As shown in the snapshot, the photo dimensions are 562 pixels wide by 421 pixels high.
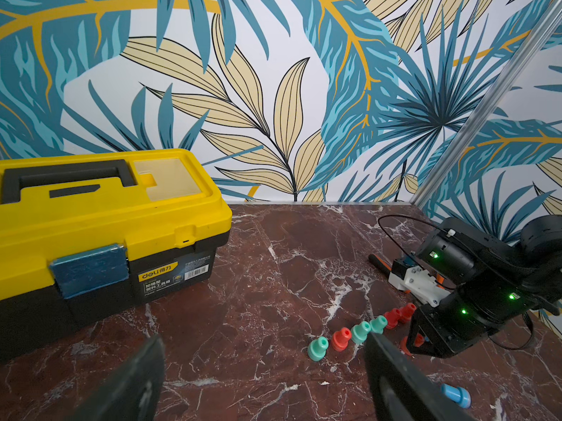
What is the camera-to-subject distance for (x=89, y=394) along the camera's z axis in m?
0.271

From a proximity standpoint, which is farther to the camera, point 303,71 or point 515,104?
point 515,104

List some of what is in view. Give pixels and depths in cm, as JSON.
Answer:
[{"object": "yellow toolbox", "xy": [73, 218], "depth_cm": 23.5}]

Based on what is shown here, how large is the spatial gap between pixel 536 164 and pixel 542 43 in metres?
0.298

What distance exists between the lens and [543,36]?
26.22 inches

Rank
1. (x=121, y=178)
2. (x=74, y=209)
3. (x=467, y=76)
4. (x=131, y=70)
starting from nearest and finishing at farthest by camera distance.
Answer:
(x=74, y=209) → (x=121, y=178) → (x=131, y=70) → (x=467, y=76)

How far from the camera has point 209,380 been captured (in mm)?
322

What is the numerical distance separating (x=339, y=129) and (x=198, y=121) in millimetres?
367

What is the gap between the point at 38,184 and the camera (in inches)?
10.40

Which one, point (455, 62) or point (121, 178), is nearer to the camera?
point (121, 178)

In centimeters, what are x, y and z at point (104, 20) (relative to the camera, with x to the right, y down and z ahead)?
(-28.1, -28.3, 35.5)

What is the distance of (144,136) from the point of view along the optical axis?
1.558 feet

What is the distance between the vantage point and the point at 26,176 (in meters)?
0.259

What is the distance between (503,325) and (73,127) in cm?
74.0

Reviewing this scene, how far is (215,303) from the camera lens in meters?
0.405

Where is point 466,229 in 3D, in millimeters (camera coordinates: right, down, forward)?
(243, 23, 329)

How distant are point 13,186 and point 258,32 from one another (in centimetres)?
43.7

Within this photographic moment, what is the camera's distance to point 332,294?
0.499 metres
